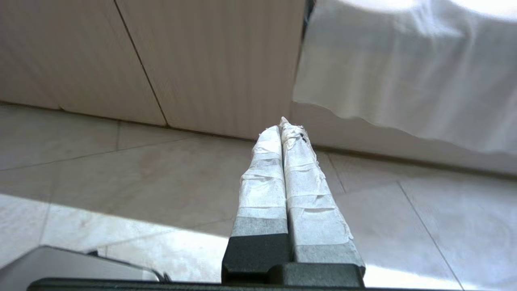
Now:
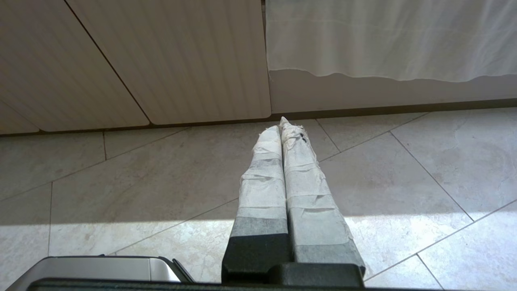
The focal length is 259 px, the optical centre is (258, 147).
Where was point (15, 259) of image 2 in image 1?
[9, 230]
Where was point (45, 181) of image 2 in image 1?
[54, 158]
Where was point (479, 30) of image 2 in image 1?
[507, 108]
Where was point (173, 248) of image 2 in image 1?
[164, 254]
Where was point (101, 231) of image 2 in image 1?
[98, 221]
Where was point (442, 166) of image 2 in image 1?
[443, 229]
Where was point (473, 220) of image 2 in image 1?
[463, 289]
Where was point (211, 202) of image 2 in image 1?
[210, 216]
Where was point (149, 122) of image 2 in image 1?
[165, 122]
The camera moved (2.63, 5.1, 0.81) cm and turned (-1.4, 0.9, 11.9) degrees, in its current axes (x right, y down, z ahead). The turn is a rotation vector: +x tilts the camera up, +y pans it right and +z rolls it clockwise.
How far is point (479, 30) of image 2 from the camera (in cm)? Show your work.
Same point in image 1: (507, 108)
Lens distortion: too large to triangulate
Estimated depth ≈ 60.2 cm
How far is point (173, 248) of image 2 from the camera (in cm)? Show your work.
Same point in image 1: (164, 254)
Lens distortion: small
Corrected for the turn = (164, 254) rotated by (1.4, -0.9, -11.9) degrees = (184, 265)
Parallax in y = 265 - 248 = 17 px
Pixels from centre = 265 - 147 = 118 px
Depth = (focal length × move down - pixels from centre × move ahead) / parallax = (259 × 5.1 - 118 × 0.81) / 17 = (1320.9 - 95.58) / 17 = 1225.32 / 17 = 72.1 cm
